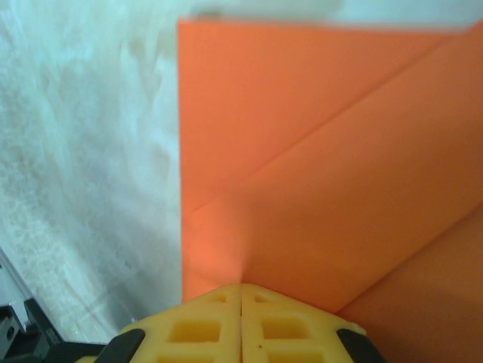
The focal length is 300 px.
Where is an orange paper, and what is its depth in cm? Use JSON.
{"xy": [330, 140], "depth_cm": 6.1}
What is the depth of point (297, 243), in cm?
7.1
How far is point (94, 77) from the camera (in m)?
0.123
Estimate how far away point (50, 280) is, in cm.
28.2
